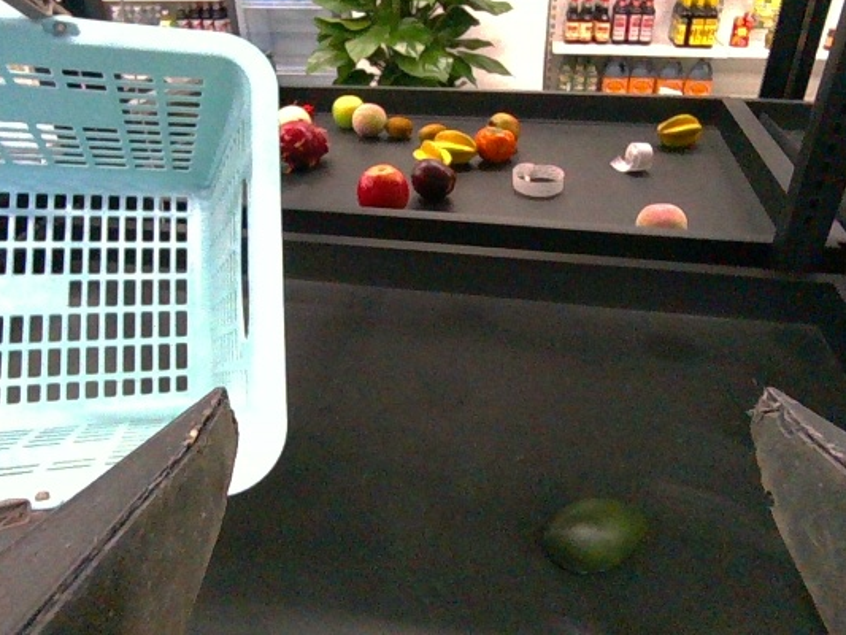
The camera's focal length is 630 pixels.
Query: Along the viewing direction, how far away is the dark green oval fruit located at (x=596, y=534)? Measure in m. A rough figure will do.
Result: The dark green oval fruit located at (x=596, y=534) sits about 0.53 metres away.
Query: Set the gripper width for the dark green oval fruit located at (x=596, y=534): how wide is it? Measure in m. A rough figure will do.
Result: I'd put it at 0.08 metres.
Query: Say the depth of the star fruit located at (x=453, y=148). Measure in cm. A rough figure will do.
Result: The star fruit located at (x=453, y=148) sits about 131 centimetres away.
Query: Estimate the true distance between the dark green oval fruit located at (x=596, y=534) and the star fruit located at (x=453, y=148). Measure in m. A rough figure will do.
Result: Close to 0.91 metres.
